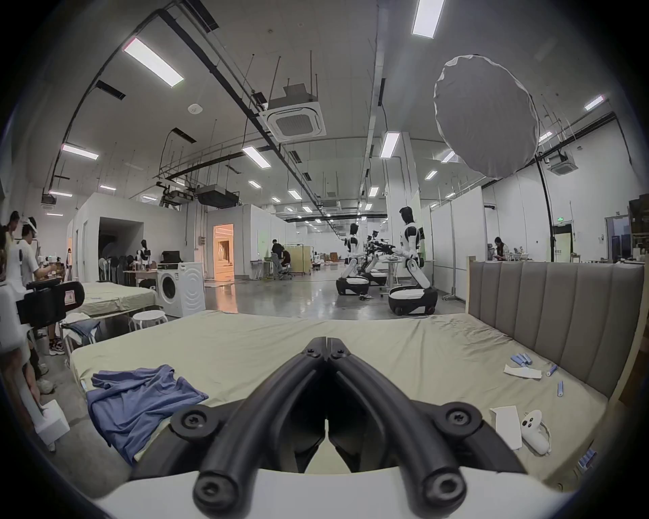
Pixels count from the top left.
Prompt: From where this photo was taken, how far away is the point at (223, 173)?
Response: about 752.3 centimetres

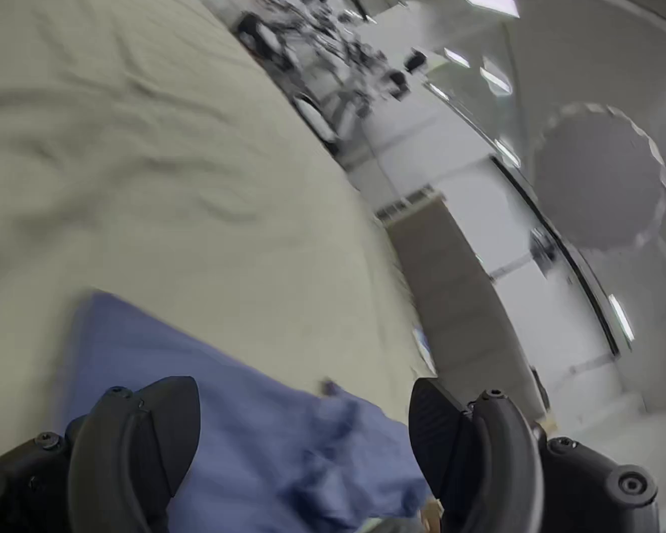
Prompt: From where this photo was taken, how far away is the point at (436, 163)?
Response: about 295.9 centimetres

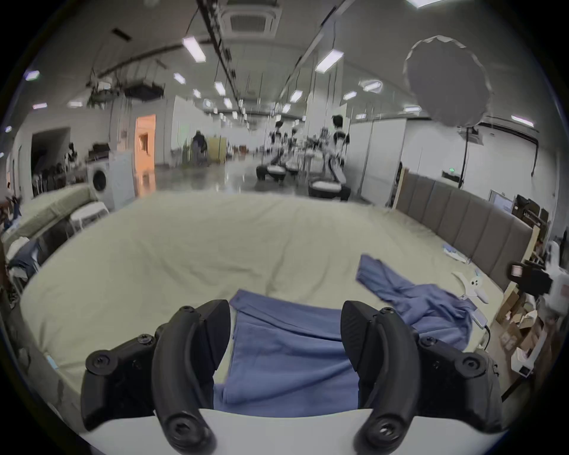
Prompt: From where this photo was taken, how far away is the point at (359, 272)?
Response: about 42.8 centimetres

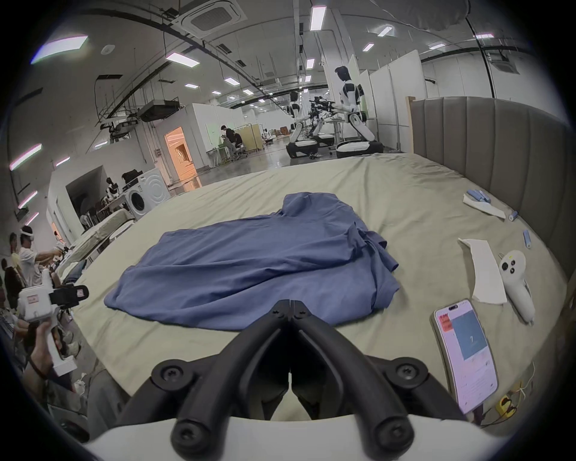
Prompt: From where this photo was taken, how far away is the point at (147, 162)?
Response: about 557.9 centimetres

